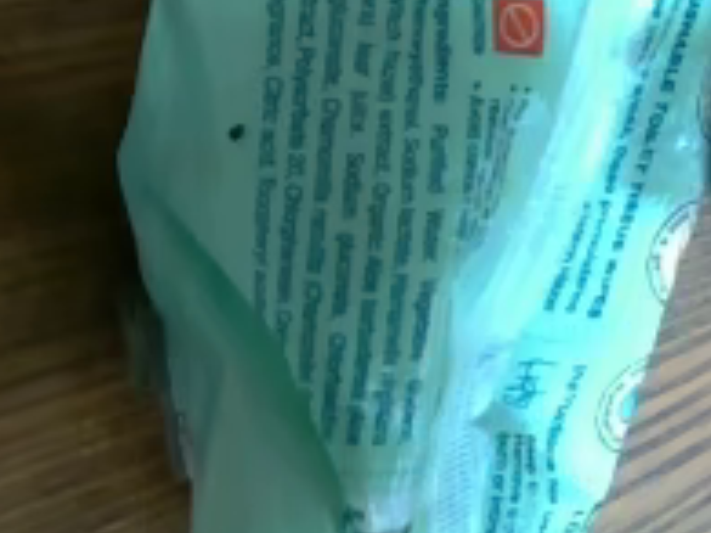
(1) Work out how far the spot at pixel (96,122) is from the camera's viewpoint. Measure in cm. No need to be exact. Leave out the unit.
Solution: 13
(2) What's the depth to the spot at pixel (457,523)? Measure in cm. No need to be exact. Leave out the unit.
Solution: 14
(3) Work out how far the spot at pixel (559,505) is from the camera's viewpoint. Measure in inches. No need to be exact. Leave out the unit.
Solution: 6
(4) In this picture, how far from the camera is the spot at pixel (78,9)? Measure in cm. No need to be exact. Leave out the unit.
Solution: 12
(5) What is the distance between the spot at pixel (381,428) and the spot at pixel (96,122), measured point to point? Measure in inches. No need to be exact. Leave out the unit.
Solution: 2
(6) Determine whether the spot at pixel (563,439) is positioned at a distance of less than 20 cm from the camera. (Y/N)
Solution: Y
